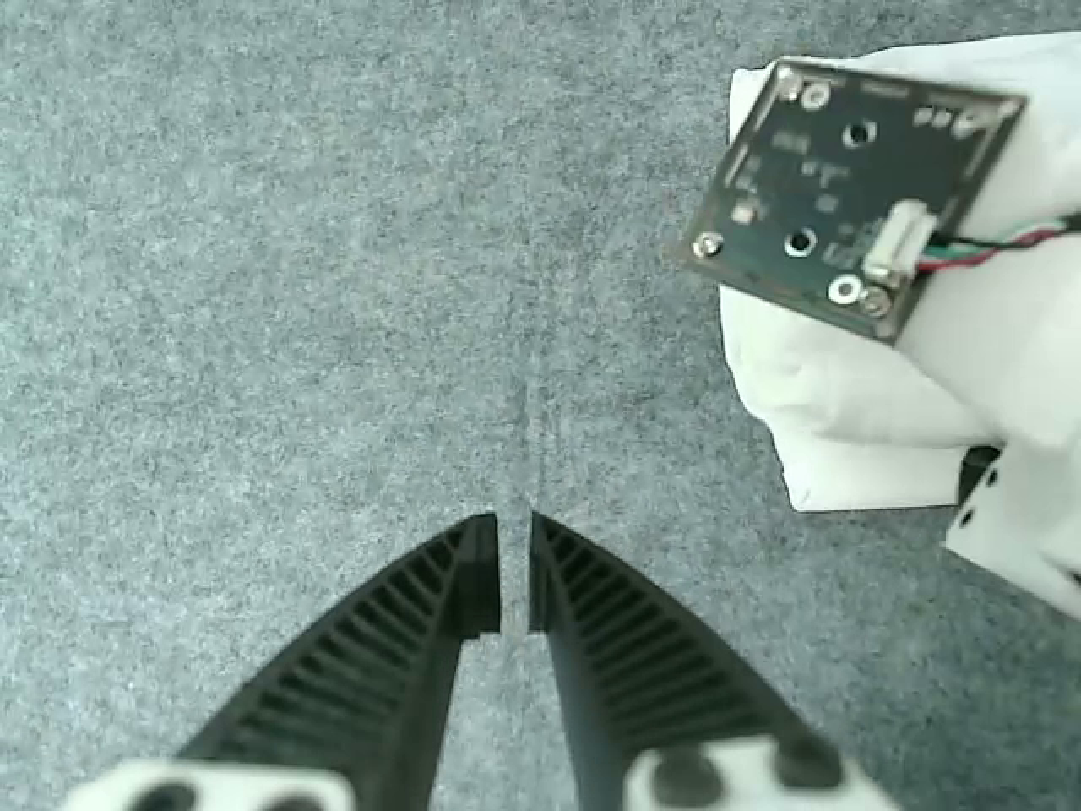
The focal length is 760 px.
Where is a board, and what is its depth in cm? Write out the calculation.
Location: (852, 169)
Edges: (848, 329), (939, 84)
Size in pixels = √((939 - 848)² + (329 - 84)²) = 261 px
Actual size ≈ 4.4 cm
Depth = focal length × actual size / size in pixels = 760 × 4.4 / 261 = 12.8 cm
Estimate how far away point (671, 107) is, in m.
0.264
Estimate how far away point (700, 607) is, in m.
0.256
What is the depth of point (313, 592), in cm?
28.3
